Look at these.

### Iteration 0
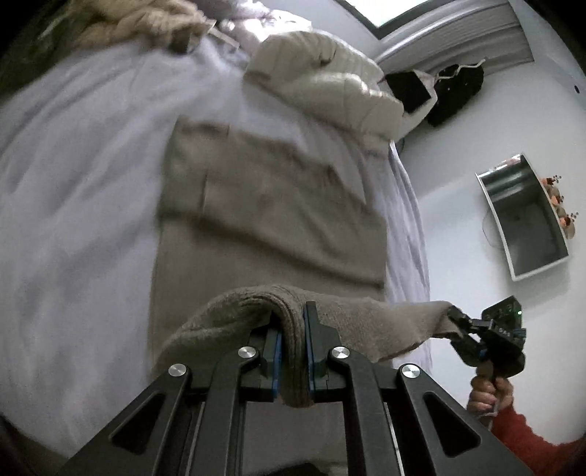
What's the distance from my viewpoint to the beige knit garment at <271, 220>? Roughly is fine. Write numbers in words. Twenty-nine centimetres.
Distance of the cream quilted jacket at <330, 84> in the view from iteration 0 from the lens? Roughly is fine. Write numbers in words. Thirty-nine centimetres.
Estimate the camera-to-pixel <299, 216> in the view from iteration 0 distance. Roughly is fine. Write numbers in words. Thirty-three centimetres.

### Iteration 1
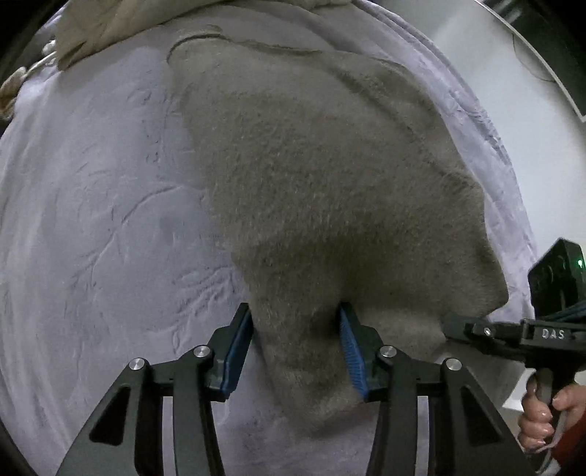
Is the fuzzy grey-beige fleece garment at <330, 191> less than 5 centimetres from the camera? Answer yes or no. No.
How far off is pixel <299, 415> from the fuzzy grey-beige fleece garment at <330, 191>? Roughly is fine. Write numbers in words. Thirteen centimetres.
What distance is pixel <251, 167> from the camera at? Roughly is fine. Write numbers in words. Twelve centimetres.

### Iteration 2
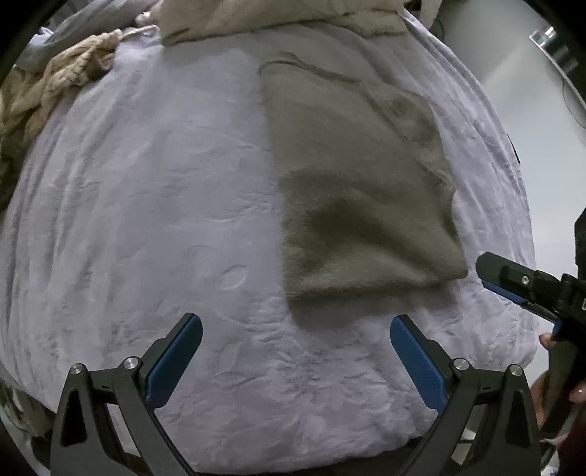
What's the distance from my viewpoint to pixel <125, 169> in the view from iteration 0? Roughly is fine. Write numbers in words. Twenty centimetres.
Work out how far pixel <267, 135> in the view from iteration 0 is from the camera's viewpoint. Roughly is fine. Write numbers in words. Thirty-five centimetres.

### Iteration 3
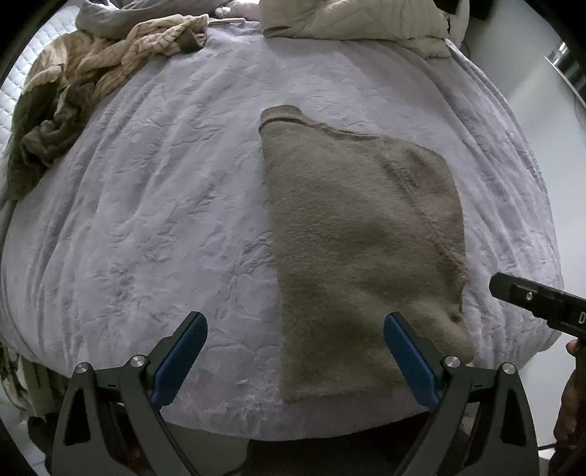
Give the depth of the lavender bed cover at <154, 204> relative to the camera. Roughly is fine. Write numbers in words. Twenty-three centimetres.
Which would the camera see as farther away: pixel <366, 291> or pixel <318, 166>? Pixel <318, 166>.

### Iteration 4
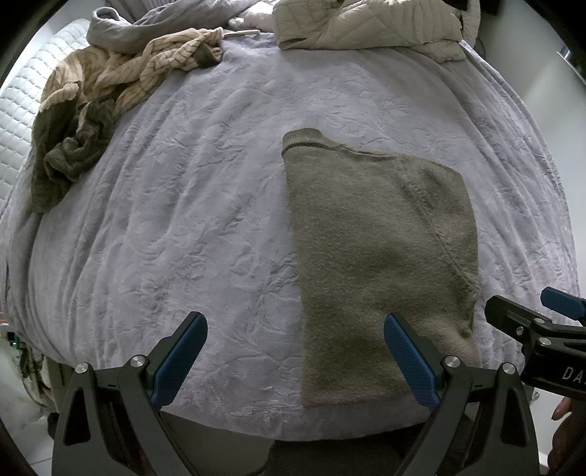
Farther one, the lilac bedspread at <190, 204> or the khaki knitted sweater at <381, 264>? The lilac bedspread.
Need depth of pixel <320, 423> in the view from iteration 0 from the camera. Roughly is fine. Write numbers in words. Twenty-three centimetres.
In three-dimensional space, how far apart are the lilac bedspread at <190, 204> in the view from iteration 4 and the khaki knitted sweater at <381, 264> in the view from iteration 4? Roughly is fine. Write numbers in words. Twenty-five centimetres.
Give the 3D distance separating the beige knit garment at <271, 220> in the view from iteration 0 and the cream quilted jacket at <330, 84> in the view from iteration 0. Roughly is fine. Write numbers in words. Thirty-five centimetres.
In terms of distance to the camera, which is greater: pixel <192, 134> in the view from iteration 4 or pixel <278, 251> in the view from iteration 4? Pixel <192, 134> in the view from iteration 4.
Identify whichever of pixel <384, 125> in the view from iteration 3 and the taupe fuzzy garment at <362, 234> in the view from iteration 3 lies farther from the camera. Pixel <384, 125> in the view from iteration 3.
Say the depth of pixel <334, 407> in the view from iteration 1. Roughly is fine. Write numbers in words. Ten centimetres.
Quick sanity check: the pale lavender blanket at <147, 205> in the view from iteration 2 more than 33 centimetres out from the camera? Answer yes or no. No.
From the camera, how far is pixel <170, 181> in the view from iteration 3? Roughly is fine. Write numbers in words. Twenty-four centimetres.
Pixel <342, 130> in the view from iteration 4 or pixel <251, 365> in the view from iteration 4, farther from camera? Pixel <342, 130> in the view from iteration 4.
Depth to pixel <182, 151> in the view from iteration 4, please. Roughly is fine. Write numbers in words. Thirty centimetres.
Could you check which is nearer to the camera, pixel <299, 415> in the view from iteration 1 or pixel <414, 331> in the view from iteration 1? Pixel <299, 415> in the view from iteration 1.
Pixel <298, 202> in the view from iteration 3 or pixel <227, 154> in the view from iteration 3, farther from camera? Pixel <227, 154> in the view from iteration 3.
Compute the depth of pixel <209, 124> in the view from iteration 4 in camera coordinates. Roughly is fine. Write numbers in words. Thirty-one centimetres.
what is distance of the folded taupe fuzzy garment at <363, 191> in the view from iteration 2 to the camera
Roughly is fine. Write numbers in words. Twenty centimetres.
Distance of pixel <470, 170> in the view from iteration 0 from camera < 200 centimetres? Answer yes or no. Yes.
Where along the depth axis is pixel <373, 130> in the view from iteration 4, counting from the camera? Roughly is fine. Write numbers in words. Twenty-eight centimetres.
